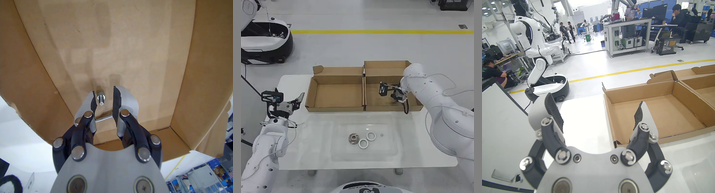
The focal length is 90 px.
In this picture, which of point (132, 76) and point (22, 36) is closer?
point (22, 36)

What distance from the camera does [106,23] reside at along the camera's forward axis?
0.094m

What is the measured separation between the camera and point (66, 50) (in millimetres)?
102

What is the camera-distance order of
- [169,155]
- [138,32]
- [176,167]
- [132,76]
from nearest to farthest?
1. [138,32]
2. [132,76]
3. [169,155]
4. [176,167]

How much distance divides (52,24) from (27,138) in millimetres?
229

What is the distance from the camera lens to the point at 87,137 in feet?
0.242

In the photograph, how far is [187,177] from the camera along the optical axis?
3.702 meters

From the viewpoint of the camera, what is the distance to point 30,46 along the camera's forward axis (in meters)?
0.091

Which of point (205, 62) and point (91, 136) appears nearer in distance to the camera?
point (91, 136)

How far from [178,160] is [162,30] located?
3.811 metres

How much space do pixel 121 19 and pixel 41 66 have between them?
107 mm

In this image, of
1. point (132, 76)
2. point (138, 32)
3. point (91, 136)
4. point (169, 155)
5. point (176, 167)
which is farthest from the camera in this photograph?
point (176, 167)

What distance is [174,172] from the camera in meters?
3.268

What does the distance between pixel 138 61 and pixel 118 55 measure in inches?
1.21

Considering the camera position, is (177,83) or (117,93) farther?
(177,83)

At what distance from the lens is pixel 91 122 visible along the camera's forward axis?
81mm

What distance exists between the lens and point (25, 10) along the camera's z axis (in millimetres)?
77

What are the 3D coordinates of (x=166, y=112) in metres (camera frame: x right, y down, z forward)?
(0.116, 0.041, 0.181)

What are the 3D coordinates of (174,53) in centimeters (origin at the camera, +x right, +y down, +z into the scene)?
(8.9, -5.5, 12.0)

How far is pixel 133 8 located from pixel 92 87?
107mm

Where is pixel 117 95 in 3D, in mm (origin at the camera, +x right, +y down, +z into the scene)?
(6, 3, 108)

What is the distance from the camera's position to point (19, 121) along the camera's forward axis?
0.504ft
